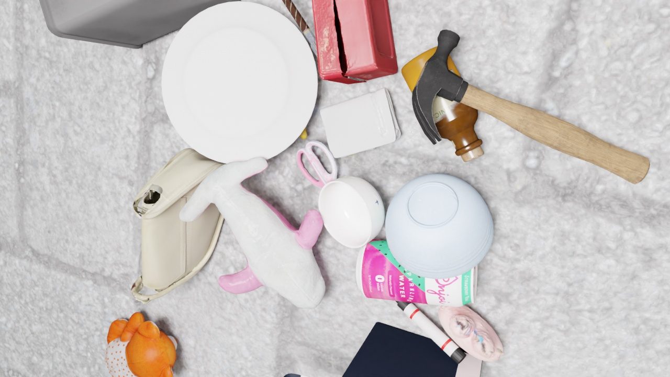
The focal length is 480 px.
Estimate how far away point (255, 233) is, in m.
0.696
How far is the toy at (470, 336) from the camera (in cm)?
68.3
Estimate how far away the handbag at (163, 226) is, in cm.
80.5
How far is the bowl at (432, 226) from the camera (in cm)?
64.7
